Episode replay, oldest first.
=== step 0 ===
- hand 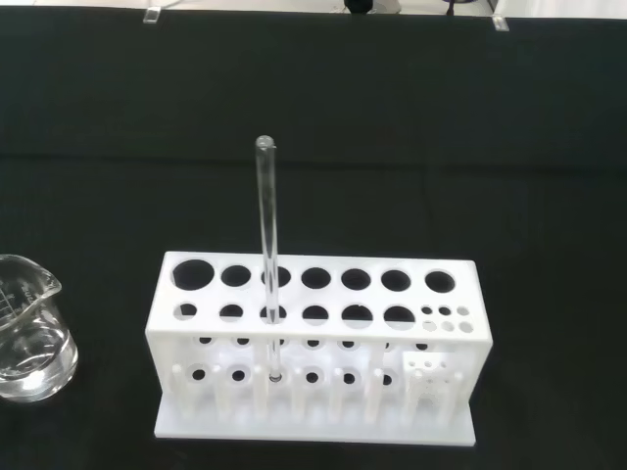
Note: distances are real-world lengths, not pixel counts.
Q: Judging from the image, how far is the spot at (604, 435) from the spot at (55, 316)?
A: approximately 40.8 centimetres
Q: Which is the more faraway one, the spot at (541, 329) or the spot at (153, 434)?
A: the spot at (541, 329)
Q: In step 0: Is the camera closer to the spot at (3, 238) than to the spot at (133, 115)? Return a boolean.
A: true
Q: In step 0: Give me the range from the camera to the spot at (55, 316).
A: approximately 43.3 centimetres
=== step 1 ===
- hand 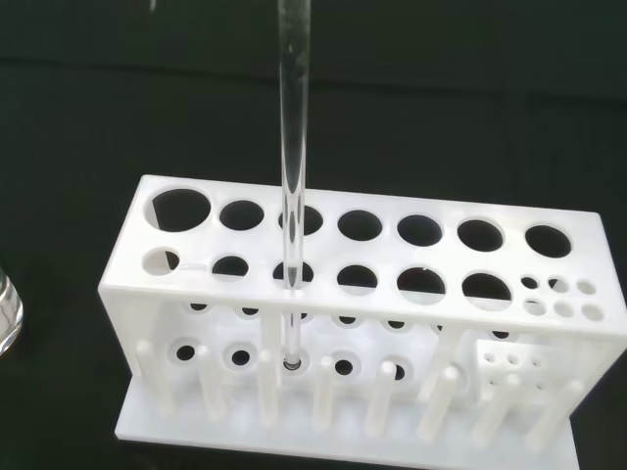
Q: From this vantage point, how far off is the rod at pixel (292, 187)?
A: approximately 20.4 centimetres
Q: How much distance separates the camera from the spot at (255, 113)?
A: approximately 47.0 centimetres
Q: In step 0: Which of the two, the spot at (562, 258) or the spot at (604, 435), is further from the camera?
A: the spot at (562, 258)
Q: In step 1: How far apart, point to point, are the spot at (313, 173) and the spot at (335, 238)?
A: approximately 15.9 centimetres
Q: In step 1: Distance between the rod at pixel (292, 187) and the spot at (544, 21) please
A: approximately 46.8 centimetres
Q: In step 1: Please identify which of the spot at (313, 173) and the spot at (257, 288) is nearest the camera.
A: the spot at (257, 288)
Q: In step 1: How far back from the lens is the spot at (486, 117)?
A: approximately 47.6 centimetres
